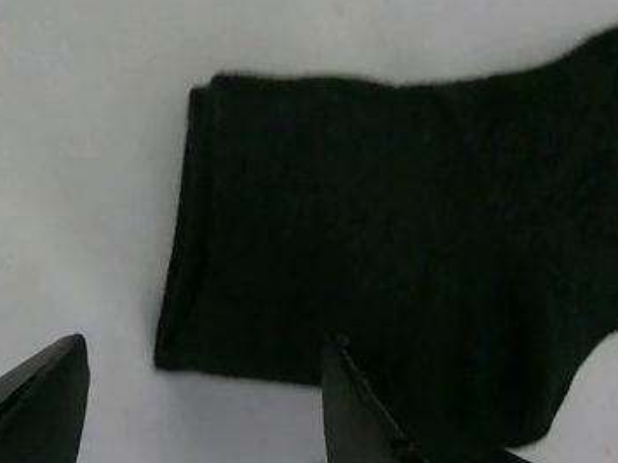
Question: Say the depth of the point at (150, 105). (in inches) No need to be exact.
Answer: ~6 inches

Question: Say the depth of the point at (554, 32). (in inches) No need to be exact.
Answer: ~7 inches

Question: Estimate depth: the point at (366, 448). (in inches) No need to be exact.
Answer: ~4 inches

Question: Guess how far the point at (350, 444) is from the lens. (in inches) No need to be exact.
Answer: ~4 inches

